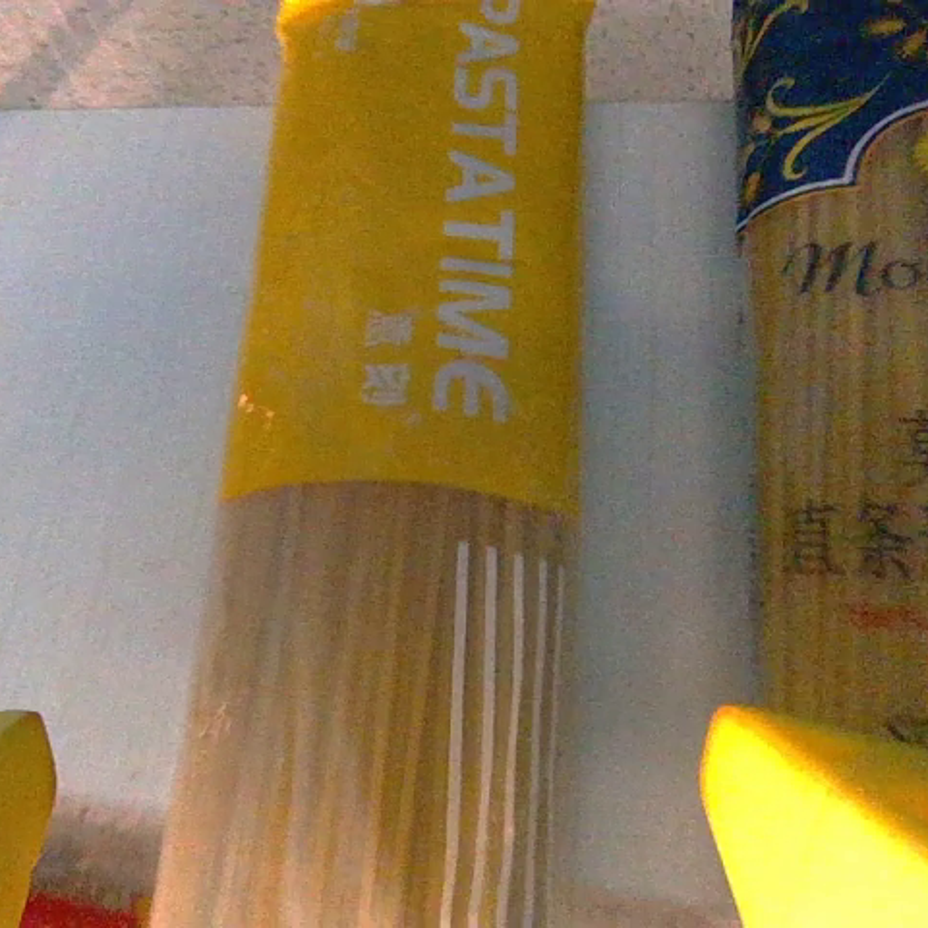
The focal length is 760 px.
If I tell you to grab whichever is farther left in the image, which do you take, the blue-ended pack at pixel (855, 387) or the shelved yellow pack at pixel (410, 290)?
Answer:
The shelved yellow pack.
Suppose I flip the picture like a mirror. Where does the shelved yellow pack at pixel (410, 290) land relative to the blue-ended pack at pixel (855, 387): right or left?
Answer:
Right.
